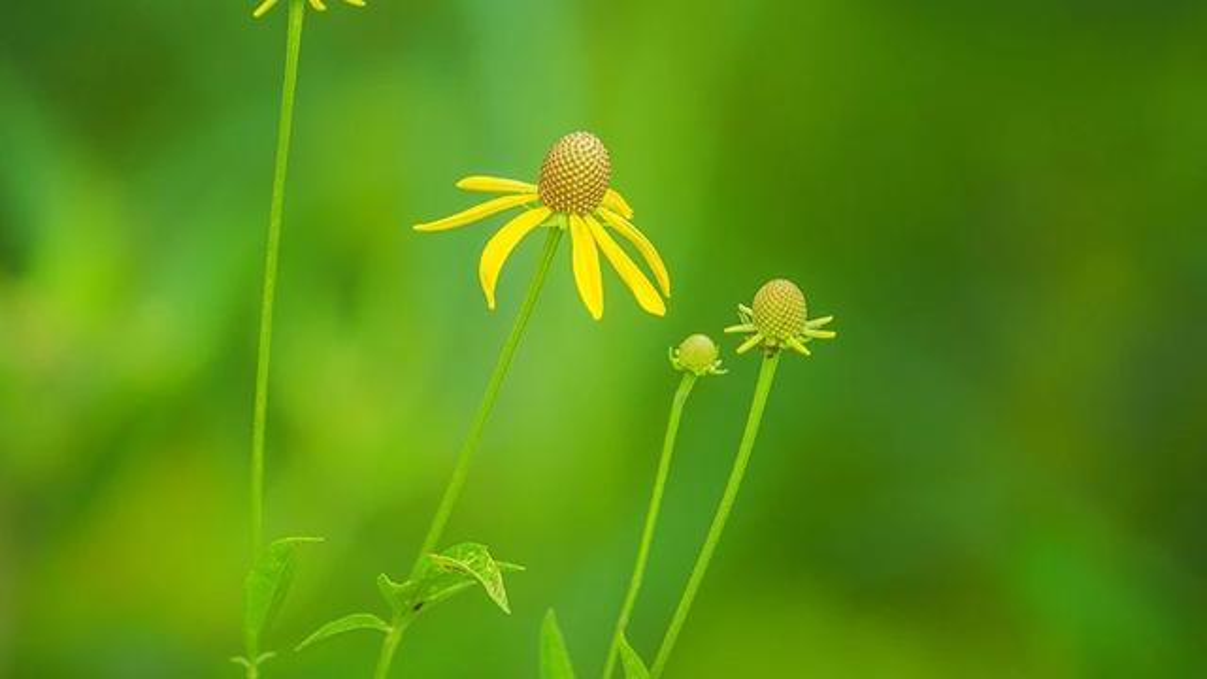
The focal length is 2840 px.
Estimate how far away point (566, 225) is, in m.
0.601
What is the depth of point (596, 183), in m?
0.606
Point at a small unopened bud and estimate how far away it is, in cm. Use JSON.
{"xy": [779, 319], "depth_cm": 59.9}
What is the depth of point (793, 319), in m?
0.599
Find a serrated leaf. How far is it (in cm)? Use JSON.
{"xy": [268, 587], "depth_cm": 59.7}
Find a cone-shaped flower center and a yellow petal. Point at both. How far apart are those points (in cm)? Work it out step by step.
Cone-shaped flower center: at (576, 174), depth ≈ 60.1 cm
Yellow petal: at (478, 212), depth ≈ 58.6 cm
Offset across the image ≈ 2.2 cm
Depth offset = 60.1 - 58.6 = 1.5 cm
Total distance = sqrt(offset across the image^2 + depth offset^2) = sqrt(2.2^2 + 1.5^2) = 2.7 cm
